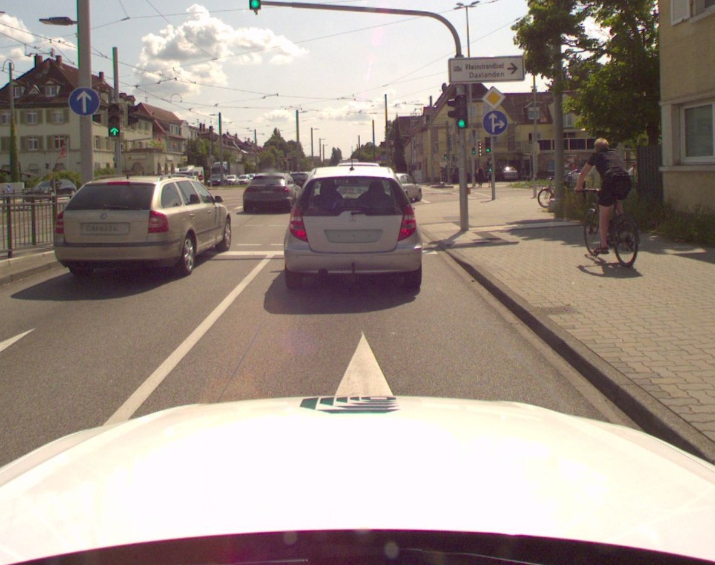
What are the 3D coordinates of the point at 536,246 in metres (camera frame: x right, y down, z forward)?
(3.10, -0.68, 10.42)

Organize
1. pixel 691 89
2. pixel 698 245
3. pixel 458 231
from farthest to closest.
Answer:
1. pixel 458 231
2. pixel 691 89
3. pixel 698 245

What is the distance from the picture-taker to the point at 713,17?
416 inches

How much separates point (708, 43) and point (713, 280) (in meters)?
6.56

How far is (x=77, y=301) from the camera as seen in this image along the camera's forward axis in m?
7.02

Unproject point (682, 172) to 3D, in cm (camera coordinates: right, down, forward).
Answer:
(675, -230, 1226)

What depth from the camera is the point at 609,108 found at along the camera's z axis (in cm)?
1522

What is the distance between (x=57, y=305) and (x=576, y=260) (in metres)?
6.84

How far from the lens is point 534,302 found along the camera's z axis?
20.5 feet

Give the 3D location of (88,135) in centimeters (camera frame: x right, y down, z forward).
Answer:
(-3105, -1661, 6476)

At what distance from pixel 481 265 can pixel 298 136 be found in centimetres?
6163

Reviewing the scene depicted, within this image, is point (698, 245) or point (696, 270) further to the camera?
point (698, 245)

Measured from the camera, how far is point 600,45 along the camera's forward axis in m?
16.8

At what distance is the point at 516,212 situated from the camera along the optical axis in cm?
1800

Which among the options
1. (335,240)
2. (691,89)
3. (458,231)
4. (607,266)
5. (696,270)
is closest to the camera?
(335,240)

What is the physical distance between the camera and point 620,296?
6.35 m

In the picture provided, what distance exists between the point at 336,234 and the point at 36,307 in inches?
138

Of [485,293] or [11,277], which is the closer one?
[485,293]

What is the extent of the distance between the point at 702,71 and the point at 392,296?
8618 millimetres

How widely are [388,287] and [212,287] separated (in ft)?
7.42

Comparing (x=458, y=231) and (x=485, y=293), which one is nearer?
(x=485, y=293)

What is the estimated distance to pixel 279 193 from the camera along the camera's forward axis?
20.7 m

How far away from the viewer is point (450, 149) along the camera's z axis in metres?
58.7
